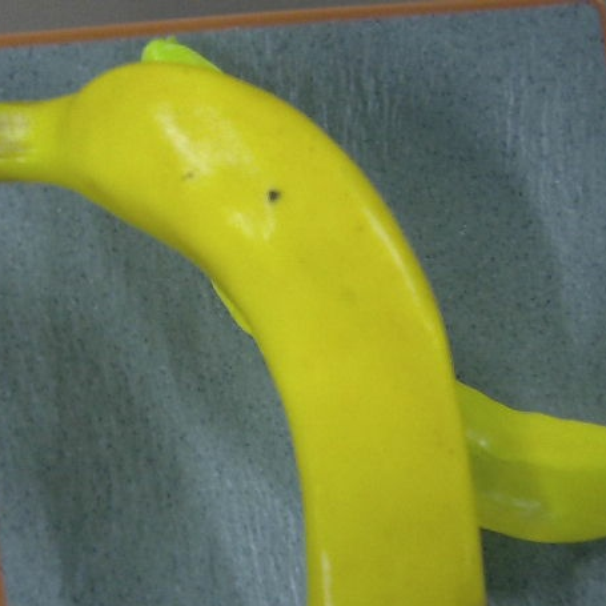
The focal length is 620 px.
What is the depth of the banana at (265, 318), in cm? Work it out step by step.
Actual size ~ 13.0 cm
Edges: (82, 90), (484, 591)
Size in the image = sqrt((484 - 82)**2 + (591 - 90)**2) = 642 px
Depth = focal length * actual size / size in the image = 620 * 13.0 / 642 = 12.6 cm
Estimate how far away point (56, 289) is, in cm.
18.1
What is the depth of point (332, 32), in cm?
19.4
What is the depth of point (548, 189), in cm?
20.8
